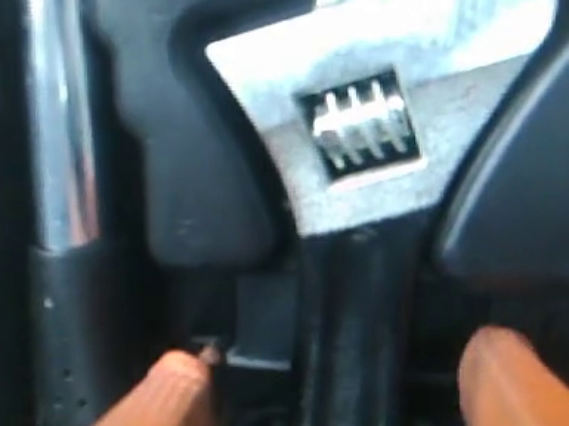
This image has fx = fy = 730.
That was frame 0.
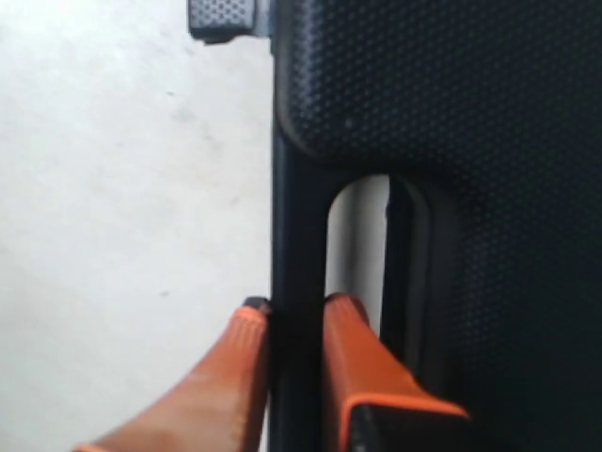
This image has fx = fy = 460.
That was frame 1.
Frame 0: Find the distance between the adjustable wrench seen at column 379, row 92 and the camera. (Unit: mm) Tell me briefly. Close to 116 mm.
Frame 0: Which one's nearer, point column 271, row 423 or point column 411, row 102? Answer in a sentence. I'd say point column 411, row 102.
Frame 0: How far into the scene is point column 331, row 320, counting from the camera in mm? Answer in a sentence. The depth is 127 mm.
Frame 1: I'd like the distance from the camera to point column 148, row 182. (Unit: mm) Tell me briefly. 201 mm or so.
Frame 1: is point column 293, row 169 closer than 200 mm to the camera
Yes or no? yes
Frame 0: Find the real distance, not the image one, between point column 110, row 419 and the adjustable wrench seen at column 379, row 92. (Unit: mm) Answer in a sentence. They're about 62 mm apart.
